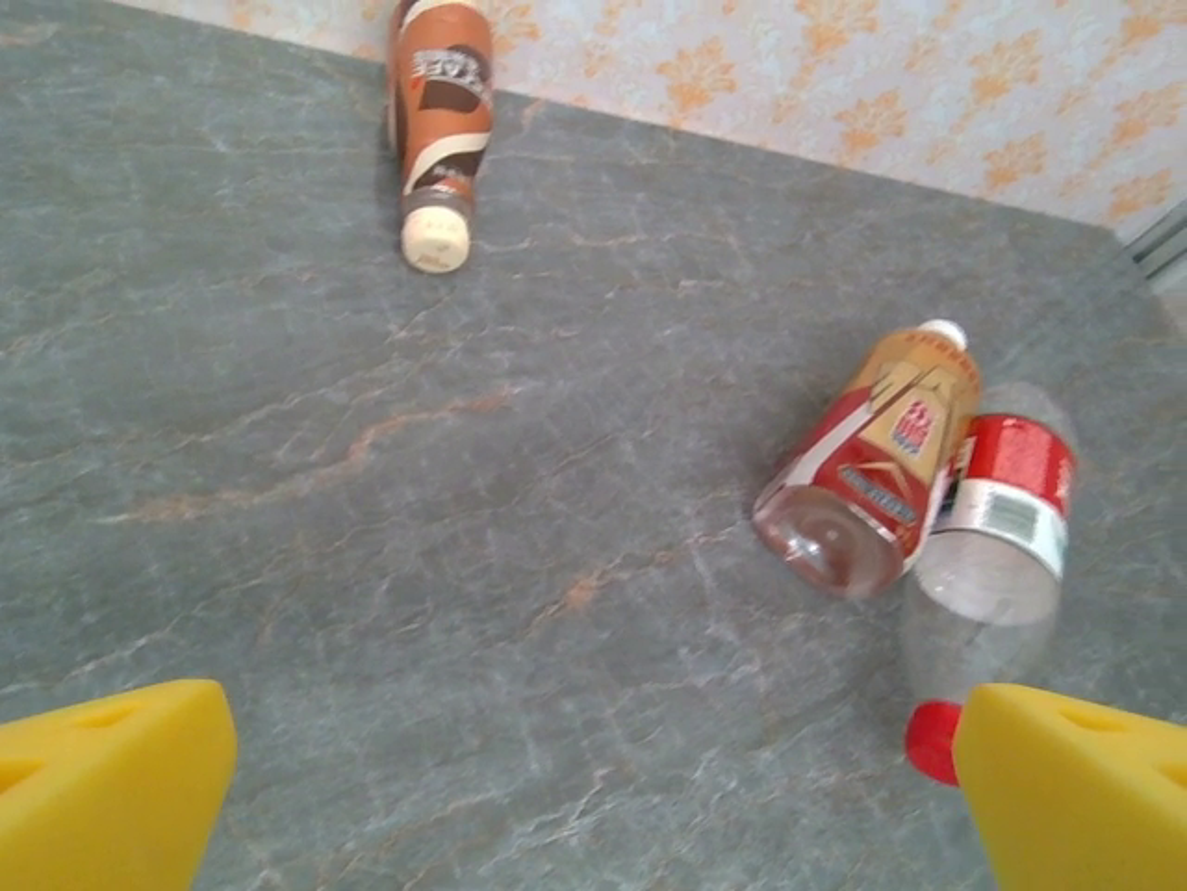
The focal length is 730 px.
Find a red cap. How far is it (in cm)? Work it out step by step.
Position in the image: (933, 739)
Edge pixels: (931, 778), (933, 700)
Span in pixels = sqrt((933 - 931)^2 + (778 - 700)^2) = 78 px
Actual span: about 3.1 cm
Distance from the camera = focal length * actual span / span in pixels = 730 * 3.1 / 78 = 29.0 cm
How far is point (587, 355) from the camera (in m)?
0.381
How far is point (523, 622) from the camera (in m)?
0.297
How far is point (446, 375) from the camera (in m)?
0.346
